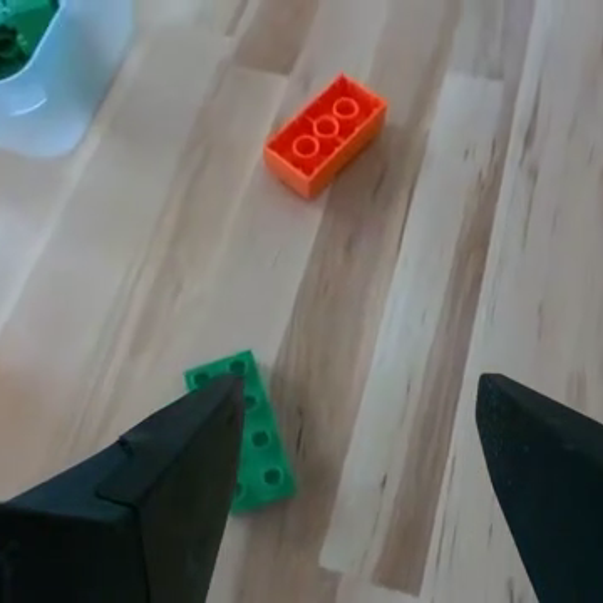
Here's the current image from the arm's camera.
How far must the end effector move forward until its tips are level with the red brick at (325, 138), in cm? About 19.4 centimetres along the axis.
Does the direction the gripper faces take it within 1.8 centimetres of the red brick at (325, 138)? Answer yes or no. no
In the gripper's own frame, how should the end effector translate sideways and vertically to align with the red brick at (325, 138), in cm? Shift 0.8 centimetres to the left and 4.2 centimetres up.
